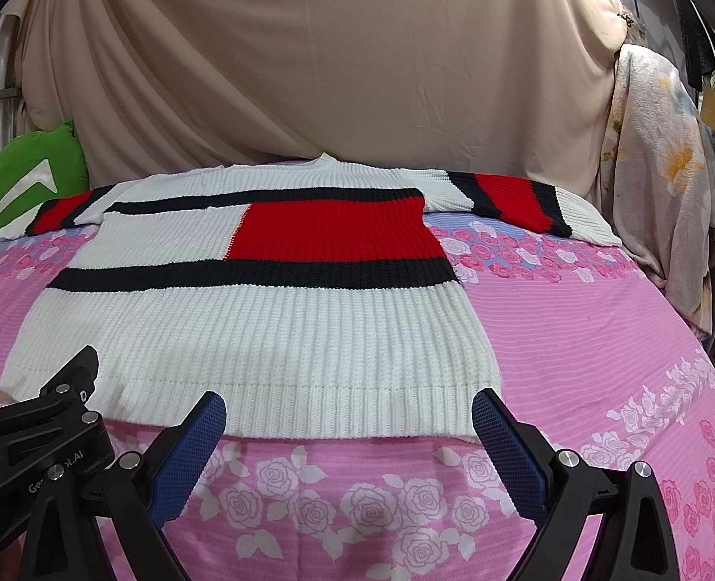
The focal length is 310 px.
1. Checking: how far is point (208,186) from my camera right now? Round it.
Maybe 17 inches.
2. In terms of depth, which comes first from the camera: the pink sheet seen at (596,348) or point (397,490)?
Point (397,490), by the look of it.
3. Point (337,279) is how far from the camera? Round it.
11 inches or so.
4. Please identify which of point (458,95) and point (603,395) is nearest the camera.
Pretty sure it's point (603,395).
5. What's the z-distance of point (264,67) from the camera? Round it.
It's 16 inches away.
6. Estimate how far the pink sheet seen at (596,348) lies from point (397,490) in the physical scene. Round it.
Around 9 inches.
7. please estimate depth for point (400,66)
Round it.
16 inches, roughly.
